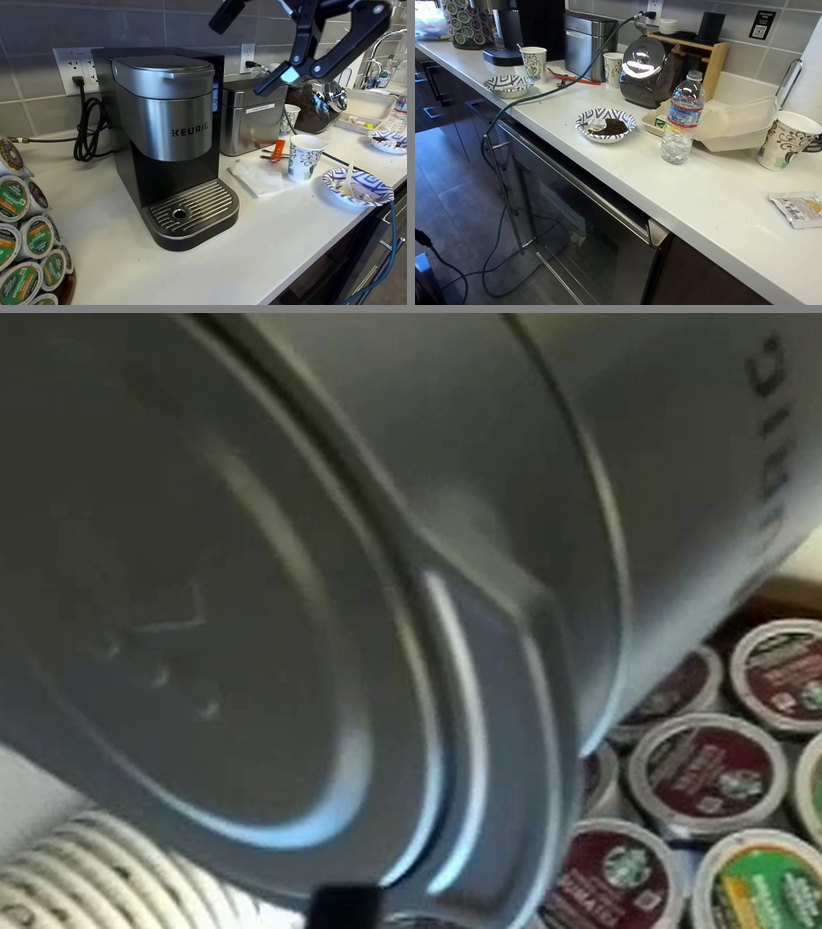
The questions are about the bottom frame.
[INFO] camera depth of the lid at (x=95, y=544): 23.0 centimeters.
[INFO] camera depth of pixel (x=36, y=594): 24.9 centimeters.
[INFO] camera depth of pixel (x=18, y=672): 26.9 centimeters.
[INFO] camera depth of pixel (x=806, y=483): 25.7 centimeters.
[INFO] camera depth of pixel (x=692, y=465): 22.6 centimeters.
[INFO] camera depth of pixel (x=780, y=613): 55.0 centimeters.
